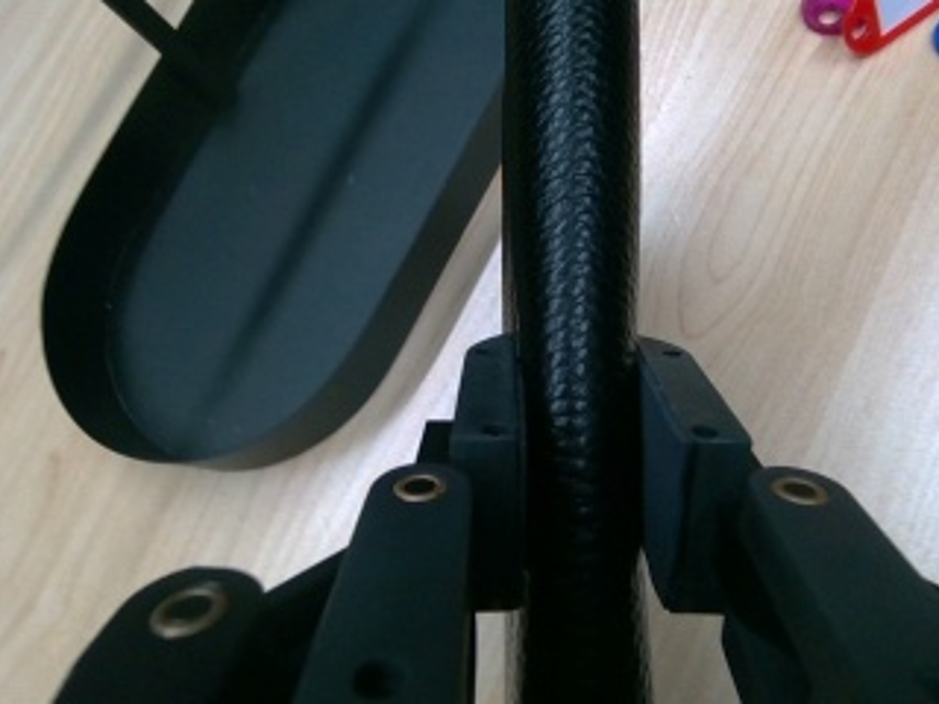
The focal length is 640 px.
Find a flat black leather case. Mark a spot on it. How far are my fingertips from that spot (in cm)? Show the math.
Where the fingertips would meet: pixel (565, 394), depth ≈ 11.4 cm
Flat black leather case: pixel (573, 221), depth ≈ 9.3 cm
Forward = object depth - fingertip depth = 9.3 - 11.4 = -2.1 cm
Right of the fingertips ≈ 0.0 cm
Down from the fingertips ≈ -2.7 cm
Straight-line distance = √(forward² + right² + down²) = √((-2.1)² + 0.0² + (-2.7)²) = 3.4 cm
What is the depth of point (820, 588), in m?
0.056
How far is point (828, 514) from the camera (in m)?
0.067
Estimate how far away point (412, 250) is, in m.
0.216
